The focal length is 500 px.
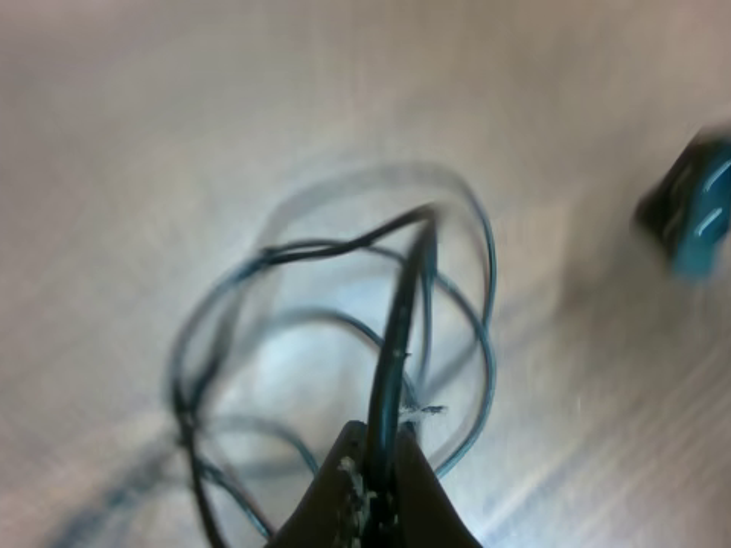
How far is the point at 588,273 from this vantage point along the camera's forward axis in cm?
37.3

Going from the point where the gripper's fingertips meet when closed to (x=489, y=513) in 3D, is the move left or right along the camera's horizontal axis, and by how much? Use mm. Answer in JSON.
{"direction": "right", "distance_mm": 81}

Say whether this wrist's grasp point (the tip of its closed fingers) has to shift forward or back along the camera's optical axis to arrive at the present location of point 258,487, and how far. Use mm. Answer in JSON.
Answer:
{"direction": "forward", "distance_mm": 225}

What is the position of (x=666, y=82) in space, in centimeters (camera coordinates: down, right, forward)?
(-16.7, 26.2, 41.7)

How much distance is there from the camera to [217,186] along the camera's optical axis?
36.1 centimetres

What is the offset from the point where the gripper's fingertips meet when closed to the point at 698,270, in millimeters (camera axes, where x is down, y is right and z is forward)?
(-36, 154, 130)

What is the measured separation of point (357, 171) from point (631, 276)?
0.745ft

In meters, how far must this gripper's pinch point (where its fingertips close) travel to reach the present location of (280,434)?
0.251

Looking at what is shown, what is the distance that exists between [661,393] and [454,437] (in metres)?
0.162

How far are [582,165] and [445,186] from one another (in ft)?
0.384

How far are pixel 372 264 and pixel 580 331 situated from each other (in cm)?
16.4

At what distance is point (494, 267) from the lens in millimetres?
367

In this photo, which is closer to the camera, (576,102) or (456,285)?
(456,285)

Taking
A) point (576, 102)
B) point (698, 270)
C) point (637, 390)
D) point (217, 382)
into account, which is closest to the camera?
point (698, 270)

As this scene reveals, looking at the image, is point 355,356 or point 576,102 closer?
point 355,356

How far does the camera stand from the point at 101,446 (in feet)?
1.042

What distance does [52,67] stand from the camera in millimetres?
368

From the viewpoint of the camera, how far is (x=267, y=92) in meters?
0.380

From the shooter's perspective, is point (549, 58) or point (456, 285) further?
point (549, 58)

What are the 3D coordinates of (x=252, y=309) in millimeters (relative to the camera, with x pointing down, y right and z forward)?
(25, -78, 344)

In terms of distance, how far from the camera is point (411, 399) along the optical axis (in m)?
0.341

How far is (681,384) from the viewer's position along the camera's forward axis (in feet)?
1.182

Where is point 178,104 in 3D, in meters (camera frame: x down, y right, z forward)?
(-0.126, -0.138, 0.371)

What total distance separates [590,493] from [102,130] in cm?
43.2

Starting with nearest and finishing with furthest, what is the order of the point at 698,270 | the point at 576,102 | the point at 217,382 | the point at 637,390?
the point at 698,270 < the point at 217,382 < the point at 637,390 < the point at 576,102

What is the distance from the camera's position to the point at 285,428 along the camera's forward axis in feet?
1.081

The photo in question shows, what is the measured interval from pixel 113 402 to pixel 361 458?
300 mm
